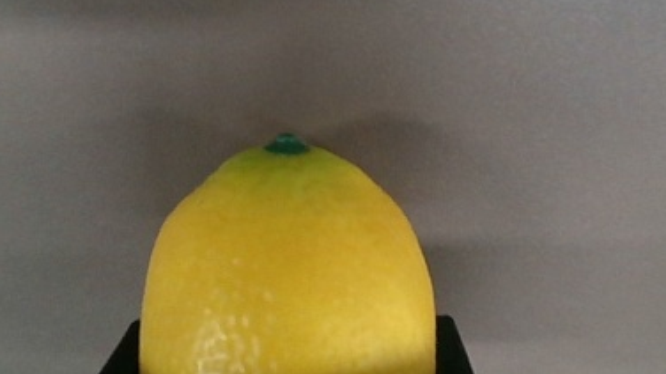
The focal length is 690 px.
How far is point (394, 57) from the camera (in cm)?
15.2
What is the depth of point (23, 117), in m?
0.155
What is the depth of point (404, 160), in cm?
16.0
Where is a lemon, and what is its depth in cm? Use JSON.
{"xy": [287, 316], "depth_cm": 11.7}
